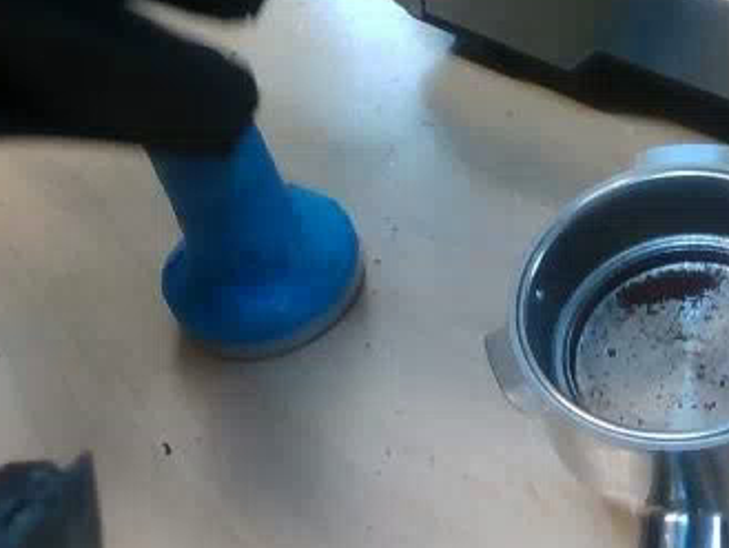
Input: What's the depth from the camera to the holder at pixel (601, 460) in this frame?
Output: about 23.0 centimetres
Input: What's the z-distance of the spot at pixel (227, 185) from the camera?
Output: about 31.2 centimetres
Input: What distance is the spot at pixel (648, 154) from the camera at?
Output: about 25.4 centimetres
